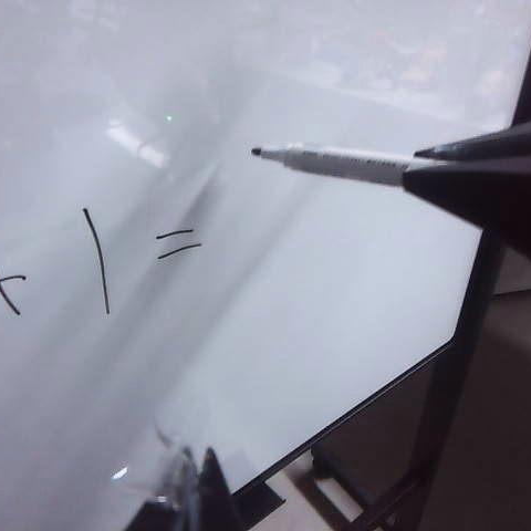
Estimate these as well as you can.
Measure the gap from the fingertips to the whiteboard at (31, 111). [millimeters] 191 millimeters
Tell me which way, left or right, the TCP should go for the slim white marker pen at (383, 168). Right
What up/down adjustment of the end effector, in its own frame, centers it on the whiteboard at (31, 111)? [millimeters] 31 millimeters up
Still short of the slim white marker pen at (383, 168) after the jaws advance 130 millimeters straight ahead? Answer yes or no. Yes
